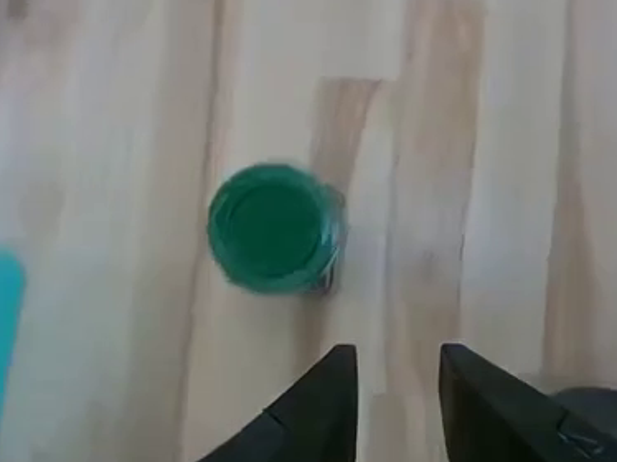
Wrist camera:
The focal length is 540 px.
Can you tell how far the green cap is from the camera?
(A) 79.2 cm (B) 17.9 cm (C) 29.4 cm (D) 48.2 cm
B
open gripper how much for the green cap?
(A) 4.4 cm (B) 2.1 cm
A
